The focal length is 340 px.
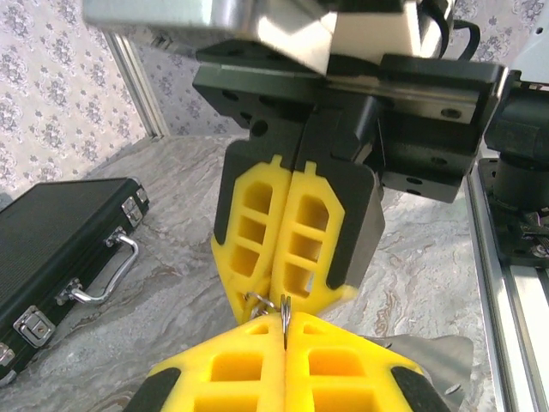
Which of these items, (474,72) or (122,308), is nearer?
(474,72)

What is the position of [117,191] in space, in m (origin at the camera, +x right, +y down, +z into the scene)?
(-0.232, -0.021, 0.483)

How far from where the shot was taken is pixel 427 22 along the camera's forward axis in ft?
0.397

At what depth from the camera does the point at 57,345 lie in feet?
1.181

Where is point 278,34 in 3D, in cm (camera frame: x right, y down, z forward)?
(0.0, -3.5, 6.9)

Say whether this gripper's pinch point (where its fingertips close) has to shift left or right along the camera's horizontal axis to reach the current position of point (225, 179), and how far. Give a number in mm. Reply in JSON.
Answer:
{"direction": "left", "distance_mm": 20}

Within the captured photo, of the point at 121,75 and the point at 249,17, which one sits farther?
the point at 121,75

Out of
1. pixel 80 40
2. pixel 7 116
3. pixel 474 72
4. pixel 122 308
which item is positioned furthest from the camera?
pixel 80 40

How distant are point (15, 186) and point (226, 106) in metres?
0.658

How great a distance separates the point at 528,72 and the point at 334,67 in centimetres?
29.8

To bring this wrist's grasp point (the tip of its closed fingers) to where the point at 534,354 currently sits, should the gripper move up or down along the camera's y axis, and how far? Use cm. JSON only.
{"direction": "down", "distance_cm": 8.2}

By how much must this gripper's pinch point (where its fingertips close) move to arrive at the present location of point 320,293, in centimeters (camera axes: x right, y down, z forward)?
(1.2, -0.7, 1.4)

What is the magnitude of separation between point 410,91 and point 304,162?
0.038 metres

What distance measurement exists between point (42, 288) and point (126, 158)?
449mm

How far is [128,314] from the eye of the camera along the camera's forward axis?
37.6 cm

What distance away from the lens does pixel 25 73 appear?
0.614 m

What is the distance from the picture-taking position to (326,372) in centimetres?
7.3

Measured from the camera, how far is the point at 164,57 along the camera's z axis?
0.787m

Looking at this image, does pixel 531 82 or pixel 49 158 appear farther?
pixel 49 158

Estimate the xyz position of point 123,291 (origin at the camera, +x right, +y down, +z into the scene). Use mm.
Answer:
(-190, 104, 409)

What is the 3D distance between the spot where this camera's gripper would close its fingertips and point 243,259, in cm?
3.7

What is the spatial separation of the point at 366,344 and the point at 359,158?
0.180 ft

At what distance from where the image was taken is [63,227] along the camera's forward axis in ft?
1.412

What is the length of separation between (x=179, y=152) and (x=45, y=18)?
0.354 m

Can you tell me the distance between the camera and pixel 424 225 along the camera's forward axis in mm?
403

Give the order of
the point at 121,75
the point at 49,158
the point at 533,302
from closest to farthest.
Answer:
the point at 533,302, the point at 49,158, the point at 121,75

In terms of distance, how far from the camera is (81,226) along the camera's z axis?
16.71 inches
